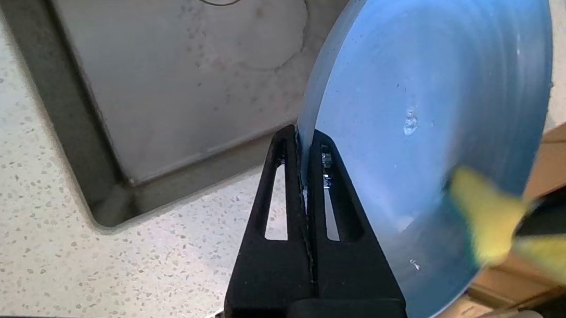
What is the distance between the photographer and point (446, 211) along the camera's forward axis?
21.8 centimetres

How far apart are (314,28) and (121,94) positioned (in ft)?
1.13

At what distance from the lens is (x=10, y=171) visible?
0.24 meters

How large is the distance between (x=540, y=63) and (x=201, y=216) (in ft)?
0.86

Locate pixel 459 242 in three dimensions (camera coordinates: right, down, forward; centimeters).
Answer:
(10.8, 5.2, 21.5)

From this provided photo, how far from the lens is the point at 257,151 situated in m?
0.51

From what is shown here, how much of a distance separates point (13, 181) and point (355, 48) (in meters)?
0.26

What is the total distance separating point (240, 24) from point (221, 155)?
0.22 meters

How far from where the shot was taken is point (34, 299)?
244mm

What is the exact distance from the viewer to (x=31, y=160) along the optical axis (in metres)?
0.24

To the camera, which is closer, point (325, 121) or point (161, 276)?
point (325, 121)

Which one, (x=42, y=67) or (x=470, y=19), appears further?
(x=42, y=67)

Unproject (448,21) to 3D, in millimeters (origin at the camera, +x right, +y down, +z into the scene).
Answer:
(84, -71, 176)

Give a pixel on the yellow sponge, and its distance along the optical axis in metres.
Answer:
[488, 217], 0.214 metres

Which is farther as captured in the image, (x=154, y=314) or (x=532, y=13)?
(x=154, y=314)

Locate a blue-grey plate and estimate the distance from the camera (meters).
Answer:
(431, 92), 0.188 meters

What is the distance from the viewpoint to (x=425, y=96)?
0.612 ft

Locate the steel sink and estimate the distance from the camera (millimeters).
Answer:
[166,92], 493 millimeters

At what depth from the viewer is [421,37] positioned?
17.1 centimetres

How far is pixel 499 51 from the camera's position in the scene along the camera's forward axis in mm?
201
